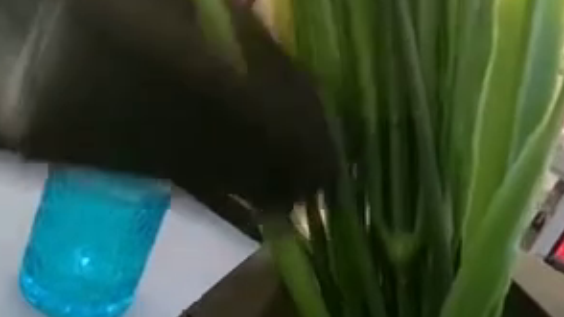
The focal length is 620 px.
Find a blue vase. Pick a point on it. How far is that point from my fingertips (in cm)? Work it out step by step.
Where the fingertips would meet: pixel (394, 263), depth ≈ 10.9 cm
Blue vase: pixel (100, 214), depth ≈ 30.7 cm
Ahead = object depth - fingertip depth = 30.7 - 10.9 = 19.8 cm
Right of the fingertips ≈ -12.6 cm
Down from the fingertips ≈ 0.9 cm
Total distance = √(ahead² + right² + down²) = √(19.8² + (-12.6)² + 0.9²) = 23.5 cm
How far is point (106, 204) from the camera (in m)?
0.306
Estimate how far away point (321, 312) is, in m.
0.088
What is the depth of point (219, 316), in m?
0.074
